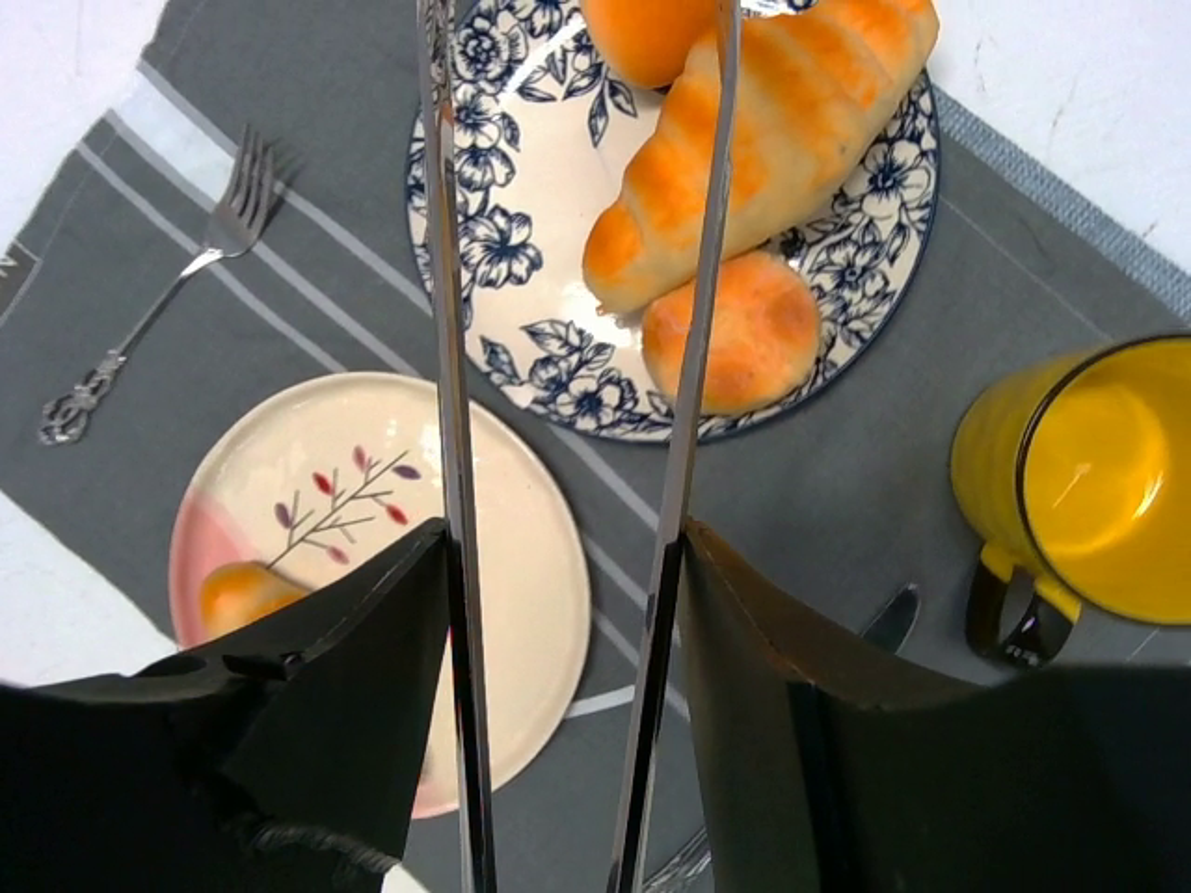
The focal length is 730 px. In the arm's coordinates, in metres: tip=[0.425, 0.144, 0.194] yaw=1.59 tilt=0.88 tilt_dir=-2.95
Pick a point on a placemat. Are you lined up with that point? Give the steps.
Placemat: pixel (832, 497)
Going straight down, the gripper lands at: (662, 484)
Gap right in the picture ≈ 0.072 m
Gap up in the picture ≈ -0.004 m
Picture right, in the arm's axes = (cos(yaw), sin(yaw)) = (cos(1.59), sin(1.59)) = (-0.019, 1.000)
Picture up, in the arm's axes = (-sin(yaw), cos(yaw)) = (-1.000, -0.019)
Move = gap right × picture right + gap up × picture up = 0.072 × (-0.019, 1.000) + (-0.004) × (-1.000, -0.019) = (0.003, 0.072) m
New position = tip + move = (0.425, 0.144) + (0.003, 0.072) = (0.428, 0.216) m
Distance to move = √(0.003² + 0.072²) = 0.072 m
Lined up (within 0.02 m)? 0.072 ≥ 0.02, so no
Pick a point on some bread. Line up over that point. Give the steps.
Bread: pixel (829, 69)
Going straight down, the gripper lands at: (662, 484)
Gap right in the picture ≈ 0.062 m
Gap up in the picture ≈ 0.143 m
Picture right, in the arm's axes = (cos(yaw), sin(yaw)) = (cos(1.59), sin(1.59)) = (-0.019, 1.000)
Picture up, in the arm's axes = (-sin(yaw), cos(yaw)) = (-1.000, -0.019)
Move = gap right × picture right + gap up × picture up = 0.062 × (-0.019, 1.000) + 0.143 × (-1.000, -0.019) = (-0.144, 0.059) m
New position = tip + move = (0.425, 0.144) + (-0.144, 0.059) = (0.281, 0.203) m
Distance to move = √((-0.144)² + 0.059²) = 0.156 m
Lined up already (within 0.02 m)? 0.156 ≥ 0.02, so no
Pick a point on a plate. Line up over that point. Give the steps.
Plate: pixel (328, 469)
Going straight down, the gripper lands at: (662, 484)
Gap right in the picture ≈ -0.159 m
Gap up in the picture ≈ 0.005 m
Picture right, in the arm's axes = (cos(yaw), sin(yaw)) = (cos(1.59), sin(1.59)) = (-0.019, 1.000)
Picture up, in the arm's axes = (-sin(yaw), cos(yaw)) = (-1.000, -0.019)
Move = gap right × picture right + gap up × picture up = -0.159 × (-0.019, 1.000) + 0.005 × (-1.000, -0.019) = (-0.002, -0.159) m
New position = tip + move = (0.425, 0.144) + (-0.002, -0.159) = (0.423, -0.015) m
Distance to move = √((-0.002)² + (-0.159)²) = 0.159 m
Lined up already (within 0.02 m)? 0.159 ≥ 0.02, so no
